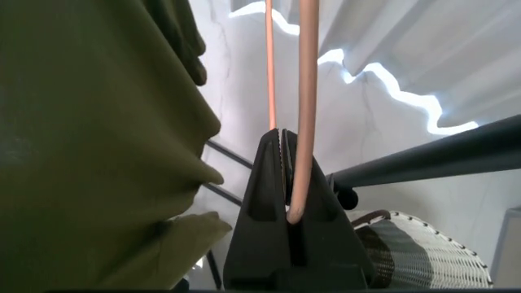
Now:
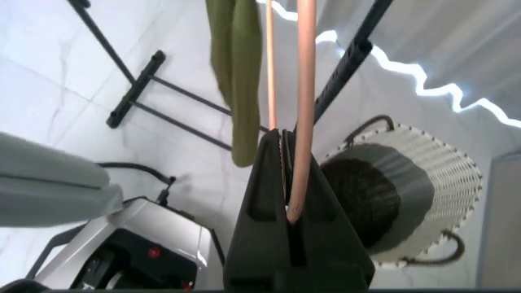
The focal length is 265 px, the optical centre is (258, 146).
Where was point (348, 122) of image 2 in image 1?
[347, 160]
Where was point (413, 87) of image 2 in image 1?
[424, 123]
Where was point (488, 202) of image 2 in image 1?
[495, 260]
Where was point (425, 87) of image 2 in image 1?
[439, 125]
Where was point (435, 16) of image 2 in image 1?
[460, 53]
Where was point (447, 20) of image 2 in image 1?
[474, 59]
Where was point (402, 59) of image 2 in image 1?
[416, 89]
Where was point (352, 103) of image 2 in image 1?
[354, 138]
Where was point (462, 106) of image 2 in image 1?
hidden
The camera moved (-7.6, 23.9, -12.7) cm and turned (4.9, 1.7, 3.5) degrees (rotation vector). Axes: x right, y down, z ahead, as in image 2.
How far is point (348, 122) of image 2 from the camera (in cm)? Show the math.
In image 1: (347, 160)
Lens distortion: small
Corrected for the turn = (347, 160) rotated by (-4.9, -1.7, -3.5) degrees = (340, 177)
Shift in y = 177 - 122 = 55 px
Pixels from centre = 177 - 146 = 31 px
Depth = (focal length * move down - pixels from centre * move ahead) / shift = (265 * 23.9 - 31 * (-12.7)) / 55 = (6333.5 - (-393.7)) / 55 = 6727.2 / 55 = 122.3 cm
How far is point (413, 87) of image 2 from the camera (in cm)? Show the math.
In image 1: (424, 123)
Lens distortion: small
Corrected for the turn = (424, 123) rotated by (-4.9, -1.7, -3.5) degrees = (411, 136)
Shift in y = 136 - 87 = 49 px
Pixels from centre = 136 - 146 = -10 px
Depth = (focal length * move down - pixels from centre * move ahead) / shift = (265 * 23.9 - (-10) * (-12.7)) / 49 = (6333.5 - 127) / 49 = 6206.5 / 49 = 126.7 cm
